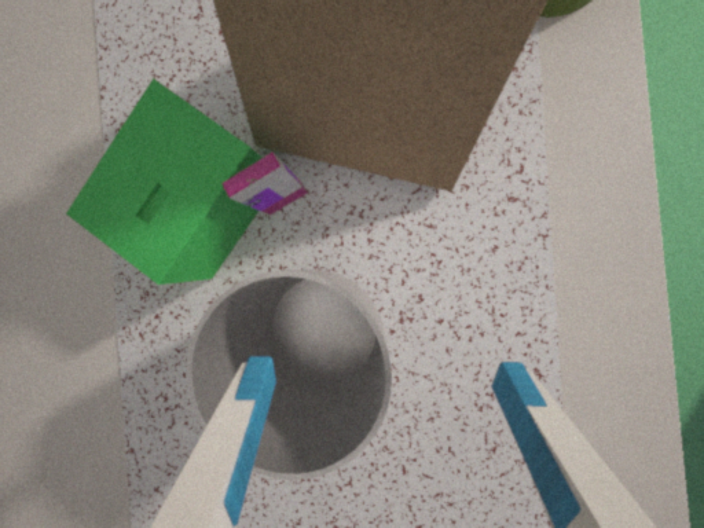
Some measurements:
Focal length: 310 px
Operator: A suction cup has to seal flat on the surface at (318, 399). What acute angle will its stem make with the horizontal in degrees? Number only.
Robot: 5
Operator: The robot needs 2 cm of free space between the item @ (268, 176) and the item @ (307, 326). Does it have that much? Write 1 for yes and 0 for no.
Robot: 1
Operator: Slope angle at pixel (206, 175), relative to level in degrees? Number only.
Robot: 0
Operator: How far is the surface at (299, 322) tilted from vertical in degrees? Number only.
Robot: 90
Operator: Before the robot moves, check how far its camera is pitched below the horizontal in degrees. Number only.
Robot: 85
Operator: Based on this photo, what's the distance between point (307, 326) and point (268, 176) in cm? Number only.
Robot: 9
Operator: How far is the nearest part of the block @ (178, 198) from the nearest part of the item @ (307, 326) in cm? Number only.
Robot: 4
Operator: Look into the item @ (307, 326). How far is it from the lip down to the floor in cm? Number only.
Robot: 7
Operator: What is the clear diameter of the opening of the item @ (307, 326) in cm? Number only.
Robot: 7
